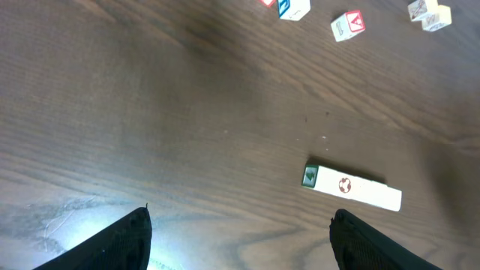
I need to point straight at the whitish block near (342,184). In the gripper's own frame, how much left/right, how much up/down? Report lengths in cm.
It's 12.9 centimetres right and 12.1 centimetres down.
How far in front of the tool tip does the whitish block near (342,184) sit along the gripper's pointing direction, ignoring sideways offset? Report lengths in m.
Close to 0.182 metres.
